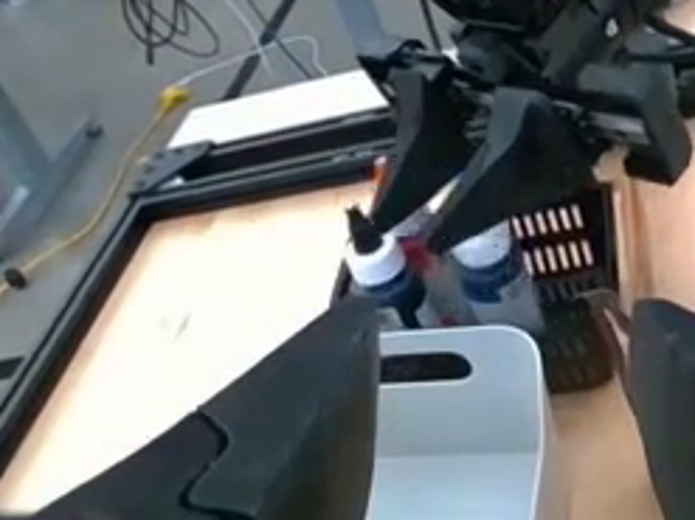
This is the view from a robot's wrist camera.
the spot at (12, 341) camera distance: 234.8 centimetres
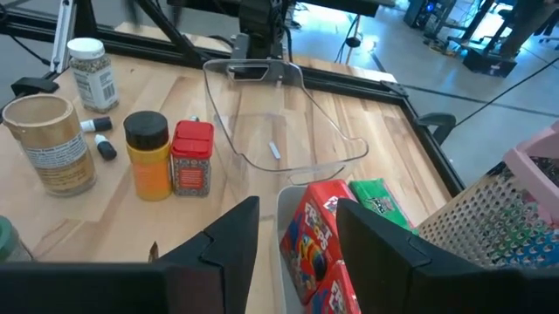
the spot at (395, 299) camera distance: 6.5 centimetres
